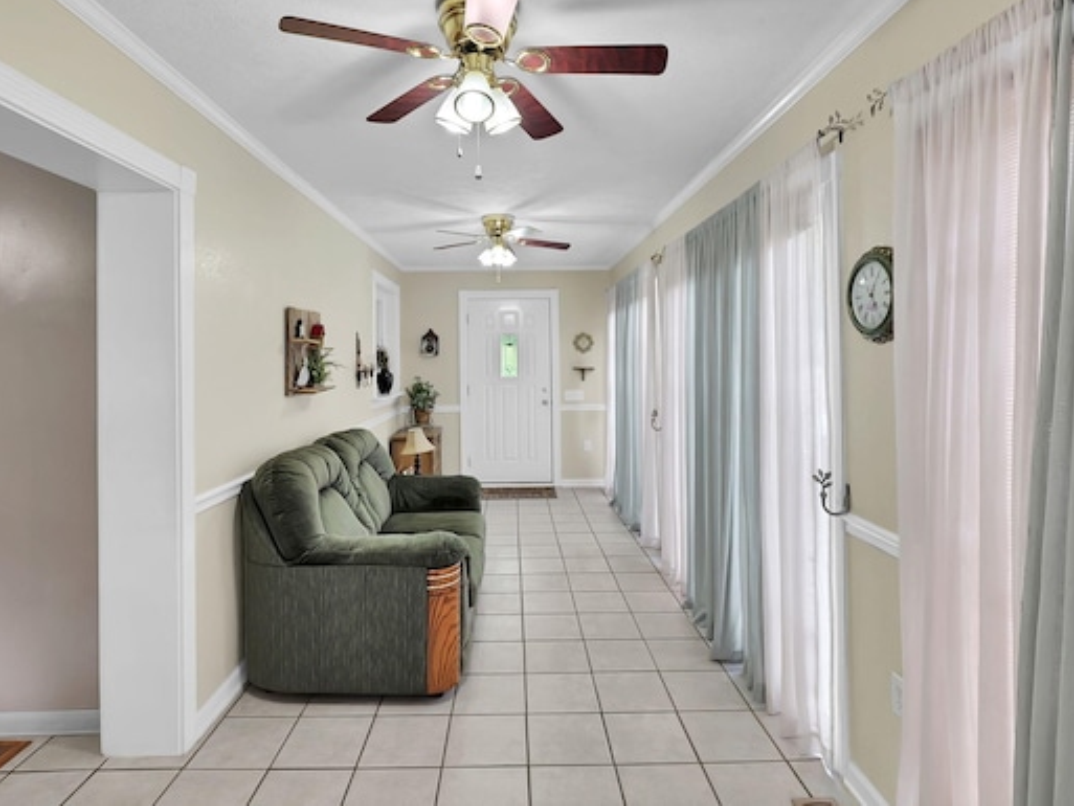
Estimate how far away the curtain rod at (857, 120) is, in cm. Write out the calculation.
Opposite edges: (816, 145), (886, 88)
Physical size ≈ 30.1 cm
Size in pixels = √((886 − 816)² + (145 − 88)²) = 90 px
Focal length ≈ 620 px
Distance from the camera = focal length × physical size ÷ size in pixels = 620 × 30.1 ÷ 90 = 207.4 cm
